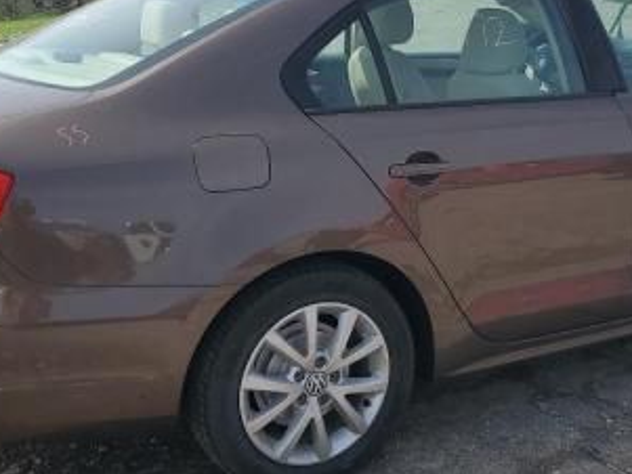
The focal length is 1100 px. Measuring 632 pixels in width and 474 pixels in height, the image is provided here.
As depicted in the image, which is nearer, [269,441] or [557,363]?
[269,441]

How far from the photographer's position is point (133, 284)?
115 inches

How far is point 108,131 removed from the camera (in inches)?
116

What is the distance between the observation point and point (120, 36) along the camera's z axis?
3.49 metres

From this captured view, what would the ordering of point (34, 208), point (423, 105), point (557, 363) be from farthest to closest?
point (557, 363) → point (423, 105) → point (34, 208)

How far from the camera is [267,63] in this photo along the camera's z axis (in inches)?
124

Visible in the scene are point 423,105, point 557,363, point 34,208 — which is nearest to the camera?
point 34,208

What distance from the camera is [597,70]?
3.68 m

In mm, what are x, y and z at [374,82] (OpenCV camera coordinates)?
(180, -469, 3325)

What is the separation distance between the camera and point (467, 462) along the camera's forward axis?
3.52 metres

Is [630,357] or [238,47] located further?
[630,357]

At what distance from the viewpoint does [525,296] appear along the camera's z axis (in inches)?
140

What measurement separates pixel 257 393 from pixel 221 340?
8.6 inches

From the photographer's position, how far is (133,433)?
10.1 feet

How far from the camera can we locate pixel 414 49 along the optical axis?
3437 mm

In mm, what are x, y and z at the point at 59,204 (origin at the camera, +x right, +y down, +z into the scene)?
(-646, -83, 2846)

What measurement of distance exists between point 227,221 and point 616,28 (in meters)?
1.68

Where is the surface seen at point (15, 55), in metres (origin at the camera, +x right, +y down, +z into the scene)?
(-0.99, -0.61, 3.73)

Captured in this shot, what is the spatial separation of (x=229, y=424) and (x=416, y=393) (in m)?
1.09

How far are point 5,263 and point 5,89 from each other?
67cm

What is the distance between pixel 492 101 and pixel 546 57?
1.05 ft

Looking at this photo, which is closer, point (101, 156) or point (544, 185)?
point (101, 156)

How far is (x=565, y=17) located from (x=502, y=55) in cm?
29
